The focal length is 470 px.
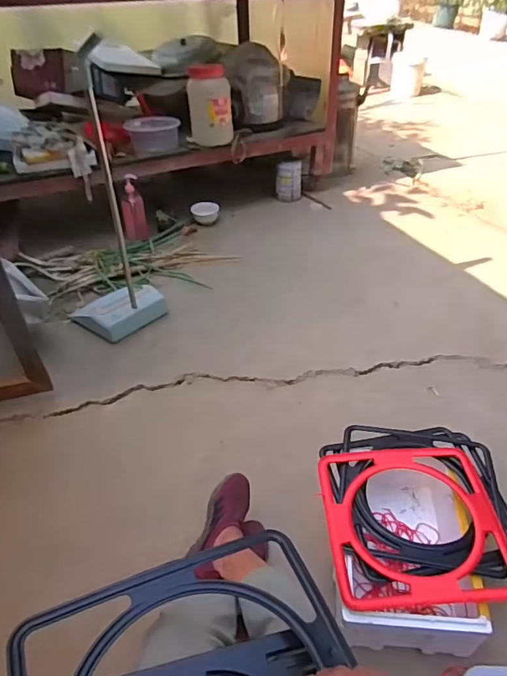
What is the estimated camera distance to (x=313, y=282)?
2050mm

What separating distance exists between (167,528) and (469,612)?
2.231ft

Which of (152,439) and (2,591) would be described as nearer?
(2,591)

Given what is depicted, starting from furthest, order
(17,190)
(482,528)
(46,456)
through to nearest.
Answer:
(17,190) > (46,456) > (482,528)

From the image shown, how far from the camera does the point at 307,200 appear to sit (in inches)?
103.17

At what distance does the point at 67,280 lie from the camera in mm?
1965

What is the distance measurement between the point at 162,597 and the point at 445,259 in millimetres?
2013

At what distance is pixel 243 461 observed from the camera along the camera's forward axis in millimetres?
1250

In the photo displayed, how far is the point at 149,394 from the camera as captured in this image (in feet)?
4.672

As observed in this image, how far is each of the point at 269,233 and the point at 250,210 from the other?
0.757 ft

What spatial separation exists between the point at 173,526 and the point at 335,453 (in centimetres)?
43.0

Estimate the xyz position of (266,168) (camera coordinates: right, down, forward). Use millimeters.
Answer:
(81, -931, 2810)

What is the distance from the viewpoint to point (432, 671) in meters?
0.810

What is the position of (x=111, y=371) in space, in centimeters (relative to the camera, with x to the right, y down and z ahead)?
(-45.1, 11.7, 151.9)

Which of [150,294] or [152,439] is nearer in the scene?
[152,439]

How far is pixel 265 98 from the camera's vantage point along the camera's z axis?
8.027 feet

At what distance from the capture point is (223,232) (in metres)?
2.355

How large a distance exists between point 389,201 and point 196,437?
1.893 meters

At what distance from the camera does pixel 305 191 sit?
2.745 m

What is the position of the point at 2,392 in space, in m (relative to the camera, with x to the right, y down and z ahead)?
(-0.692, 0.159, 1.319)

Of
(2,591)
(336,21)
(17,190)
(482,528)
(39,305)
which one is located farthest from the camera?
(336,21)

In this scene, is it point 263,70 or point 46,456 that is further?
point 263,70

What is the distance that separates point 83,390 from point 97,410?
0.093m
